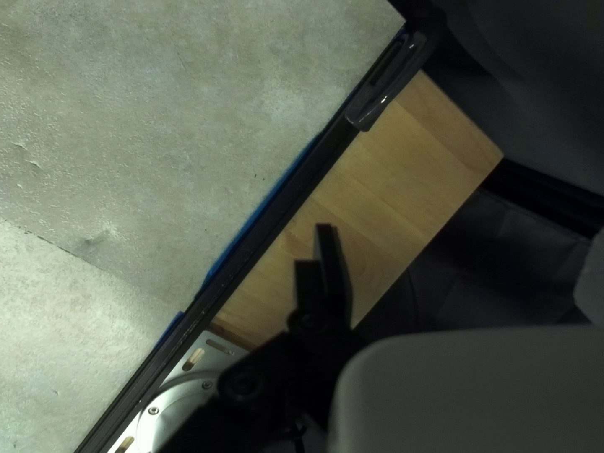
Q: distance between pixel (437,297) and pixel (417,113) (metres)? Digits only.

1.076

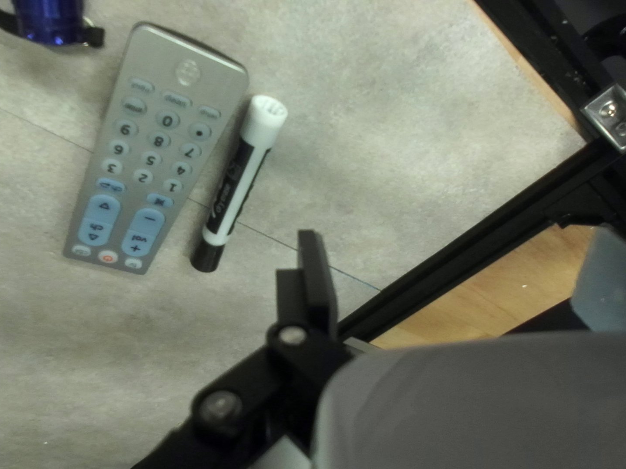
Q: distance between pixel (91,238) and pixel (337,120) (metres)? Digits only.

0.147

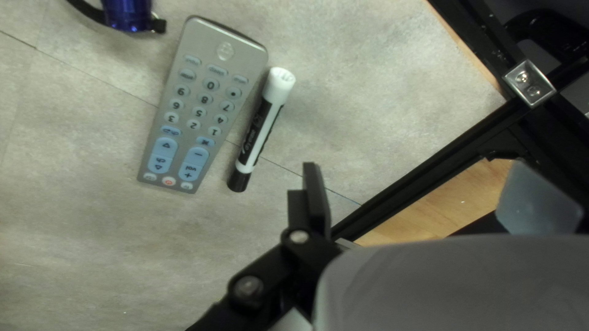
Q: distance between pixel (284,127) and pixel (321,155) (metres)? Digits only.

0.047

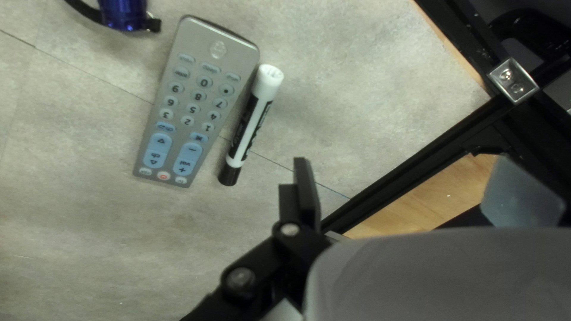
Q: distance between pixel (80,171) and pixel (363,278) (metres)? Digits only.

0.293

